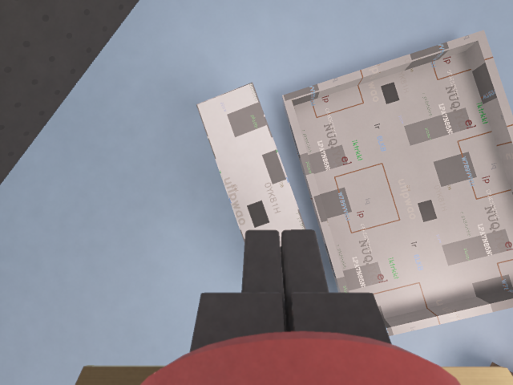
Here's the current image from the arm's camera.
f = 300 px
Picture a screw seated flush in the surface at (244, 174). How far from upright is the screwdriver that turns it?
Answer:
0°
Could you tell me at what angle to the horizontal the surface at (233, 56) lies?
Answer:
0°
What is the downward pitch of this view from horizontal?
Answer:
84°
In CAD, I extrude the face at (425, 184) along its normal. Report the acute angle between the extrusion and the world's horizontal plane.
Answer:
90°
